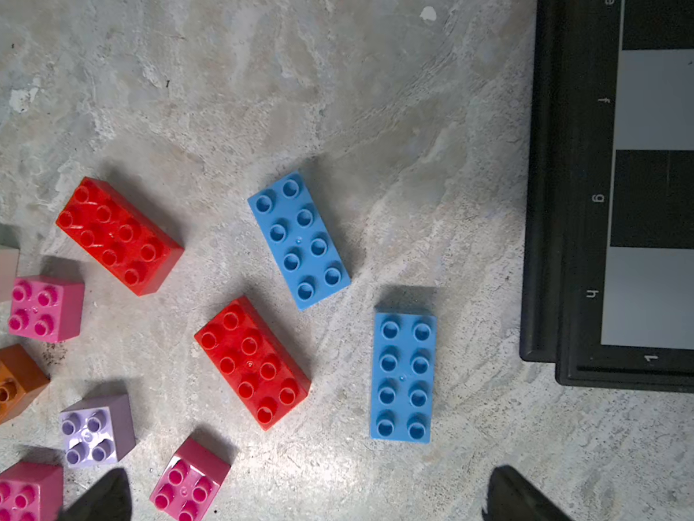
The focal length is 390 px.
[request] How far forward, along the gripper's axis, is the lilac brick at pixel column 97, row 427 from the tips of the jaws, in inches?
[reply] 3.8 in or so.
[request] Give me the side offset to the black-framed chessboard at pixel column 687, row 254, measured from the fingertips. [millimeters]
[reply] From here, 162 mm right.
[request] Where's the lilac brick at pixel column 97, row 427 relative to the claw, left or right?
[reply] Left!
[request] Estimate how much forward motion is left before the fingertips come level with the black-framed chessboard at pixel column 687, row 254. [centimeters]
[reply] 8.9 cm more.
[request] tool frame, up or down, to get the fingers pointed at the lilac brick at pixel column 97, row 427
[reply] It's down in the gripper's frame.
